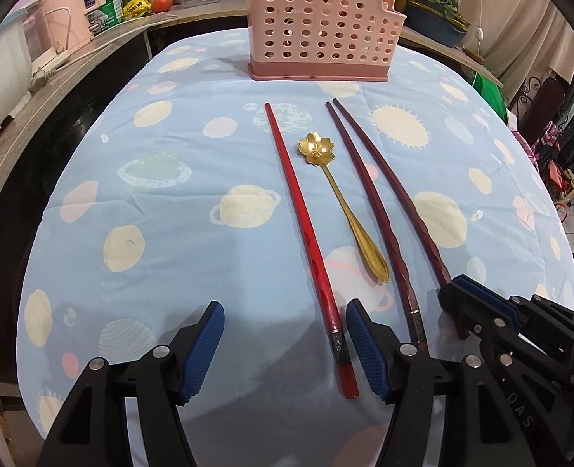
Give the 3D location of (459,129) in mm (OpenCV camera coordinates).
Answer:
(216, -132, 220)

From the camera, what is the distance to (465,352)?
0.111 metres

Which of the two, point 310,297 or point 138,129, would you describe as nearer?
point 310,297

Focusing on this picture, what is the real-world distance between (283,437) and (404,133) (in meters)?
0.261

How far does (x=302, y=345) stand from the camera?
0.378 feet

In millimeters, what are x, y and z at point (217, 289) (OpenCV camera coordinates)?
(-38, 31, 126)

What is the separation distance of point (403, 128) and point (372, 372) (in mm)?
222

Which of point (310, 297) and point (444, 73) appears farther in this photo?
point (444, 73)

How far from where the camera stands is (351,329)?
10.7 cm

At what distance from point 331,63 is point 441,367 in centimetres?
29.6

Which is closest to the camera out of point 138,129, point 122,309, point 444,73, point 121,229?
point 122,309

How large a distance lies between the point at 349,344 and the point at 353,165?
0.419ft

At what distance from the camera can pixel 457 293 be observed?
114 mm

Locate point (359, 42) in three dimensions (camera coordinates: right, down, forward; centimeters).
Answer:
(8.4, -22.2, 20.1)

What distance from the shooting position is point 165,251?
13.4cm

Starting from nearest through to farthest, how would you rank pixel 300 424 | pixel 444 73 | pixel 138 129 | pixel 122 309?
pixel 300 424, pixel 122 309, pixel 138 129, pixel 444 73

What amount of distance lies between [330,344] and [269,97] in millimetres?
224

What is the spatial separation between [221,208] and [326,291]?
0.083 m

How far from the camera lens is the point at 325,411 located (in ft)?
0.322

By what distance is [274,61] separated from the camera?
0.217 metres

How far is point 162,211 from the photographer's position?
0.147m

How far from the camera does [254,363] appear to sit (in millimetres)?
109

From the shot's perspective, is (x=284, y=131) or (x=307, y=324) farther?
(x=284, y=131)
